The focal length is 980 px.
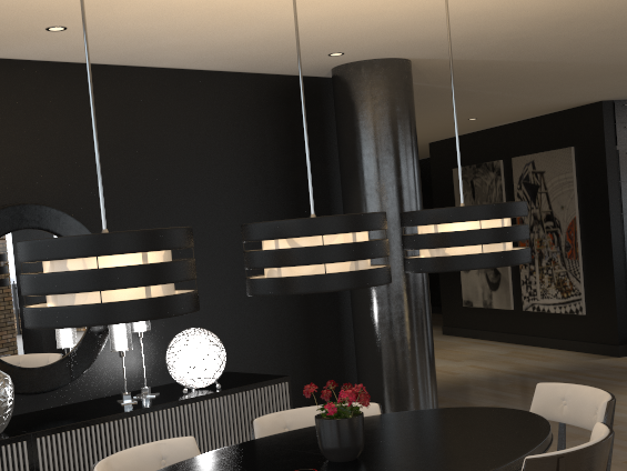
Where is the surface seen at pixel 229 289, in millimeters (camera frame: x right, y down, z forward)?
(-556, 356, 6427)

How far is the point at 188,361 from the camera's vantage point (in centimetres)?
553

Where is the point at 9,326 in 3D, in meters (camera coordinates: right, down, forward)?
(-1.67, 0.50, 5.29)

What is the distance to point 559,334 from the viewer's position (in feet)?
37.9

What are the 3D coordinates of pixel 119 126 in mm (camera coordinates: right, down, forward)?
(-1173, -658, 5908)

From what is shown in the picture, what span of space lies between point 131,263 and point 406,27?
3.29 meters

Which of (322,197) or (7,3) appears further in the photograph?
(322,197)

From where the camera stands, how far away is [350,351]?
7198 mm

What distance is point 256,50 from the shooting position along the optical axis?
593cm

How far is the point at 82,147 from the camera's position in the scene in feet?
18.8

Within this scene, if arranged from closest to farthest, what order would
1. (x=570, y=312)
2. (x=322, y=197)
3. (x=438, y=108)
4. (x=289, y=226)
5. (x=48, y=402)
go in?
(x=289, y=226), (x=48, y=402), (x=322, y=197), (x=438, y=108), (x=570, y=312)

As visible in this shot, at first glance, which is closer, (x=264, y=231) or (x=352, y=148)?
(x=264, y=231)

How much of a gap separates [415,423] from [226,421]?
5.54ft

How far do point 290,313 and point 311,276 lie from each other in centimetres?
347

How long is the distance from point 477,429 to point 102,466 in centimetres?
151

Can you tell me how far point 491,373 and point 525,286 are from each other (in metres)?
2.16

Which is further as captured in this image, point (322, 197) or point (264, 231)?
point (322, 197)

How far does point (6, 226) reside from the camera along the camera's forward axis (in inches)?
209

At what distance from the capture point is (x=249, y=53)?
6013 millimetres

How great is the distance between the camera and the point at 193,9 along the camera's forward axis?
4.74 m

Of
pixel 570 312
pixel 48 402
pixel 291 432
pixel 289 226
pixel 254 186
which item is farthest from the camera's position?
pixel 570 312

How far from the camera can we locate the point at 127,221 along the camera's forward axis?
590cm

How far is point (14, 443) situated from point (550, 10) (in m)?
3.71
